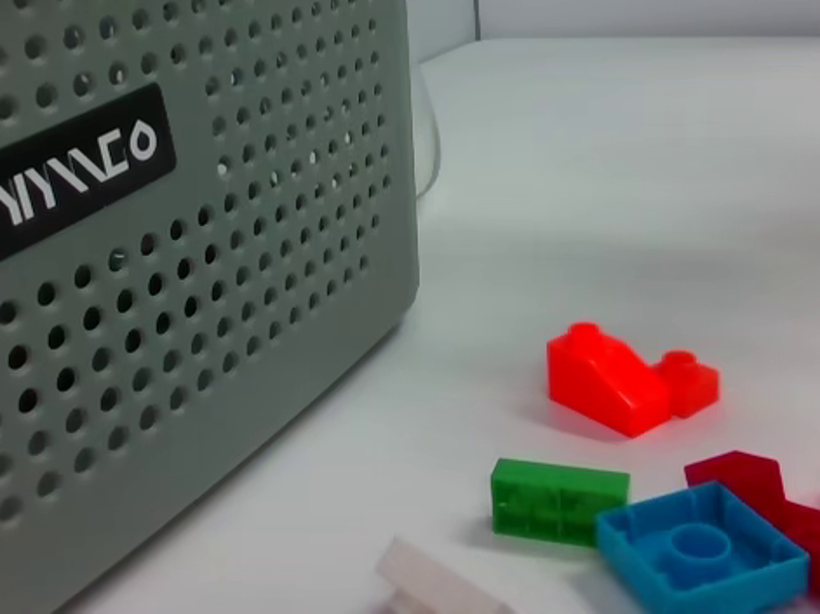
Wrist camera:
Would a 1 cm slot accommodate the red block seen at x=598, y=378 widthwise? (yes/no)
No.

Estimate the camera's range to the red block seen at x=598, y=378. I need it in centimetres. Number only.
30.0

